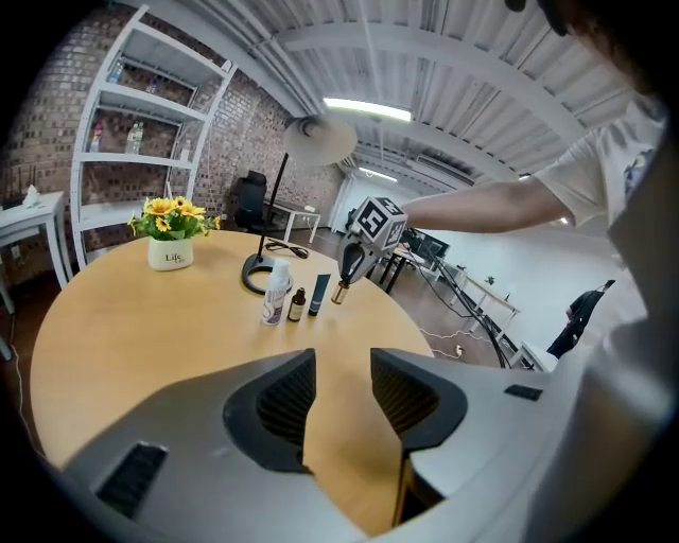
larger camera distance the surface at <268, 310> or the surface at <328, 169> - The surface at <328, 169>
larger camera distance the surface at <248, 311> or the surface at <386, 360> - The surface at <248, 311>
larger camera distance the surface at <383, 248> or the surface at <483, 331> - The surface at <483, 331>
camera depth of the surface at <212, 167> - 1538 mm
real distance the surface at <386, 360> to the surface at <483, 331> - 4106 mm
